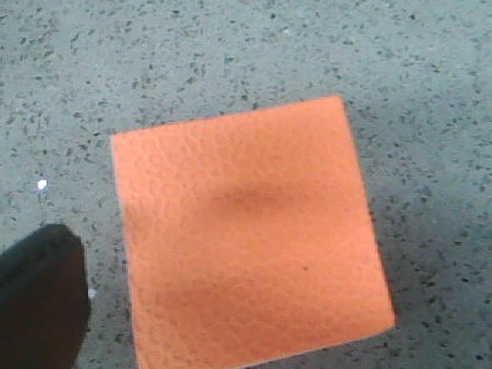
**Confirm or deny: the orange cube is wider than 7.6cm.**
No

